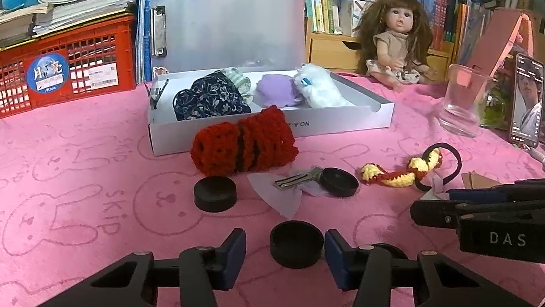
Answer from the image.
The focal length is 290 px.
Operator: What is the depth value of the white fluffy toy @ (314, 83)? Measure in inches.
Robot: ~14.0 in
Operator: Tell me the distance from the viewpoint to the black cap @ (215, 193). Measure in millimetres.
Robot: ~207 mm
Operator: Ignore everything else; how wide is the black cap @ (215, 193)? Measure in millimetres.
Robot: ~32 mm
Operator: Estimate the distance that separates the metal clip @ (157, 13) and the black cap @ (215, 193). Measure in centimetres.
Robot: ~41.0 cm
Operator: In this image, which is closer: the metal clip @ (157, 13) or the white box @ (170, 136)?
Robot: the white box
